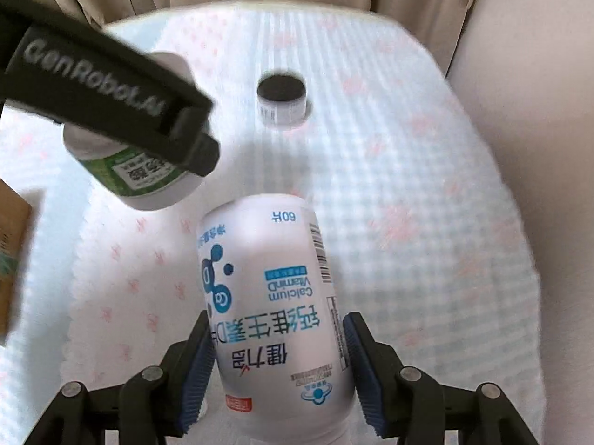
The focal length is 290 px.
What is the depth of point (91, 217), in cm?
25.2
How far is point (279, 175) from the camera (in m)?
0.269
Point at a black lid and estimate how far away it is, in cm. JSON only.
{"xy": [277, 87], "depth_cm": 27.0}
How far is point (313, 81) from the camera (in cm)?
32.8
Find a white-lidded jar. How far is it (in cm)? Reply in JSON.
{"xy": [132, 177], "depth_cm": 12.9}
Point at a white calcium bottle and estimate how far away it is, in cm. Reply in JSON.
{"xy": [272, 305], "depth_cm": 8.9}
